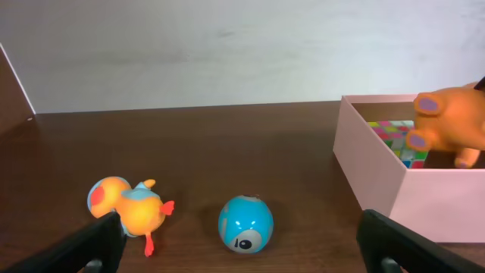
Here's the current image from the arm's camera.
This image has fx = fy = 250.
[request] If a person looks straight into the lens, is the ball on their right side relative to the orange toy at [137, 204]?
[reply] No.
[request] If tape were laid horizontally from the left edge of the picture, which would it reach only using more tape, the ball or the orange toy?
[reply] The ball.
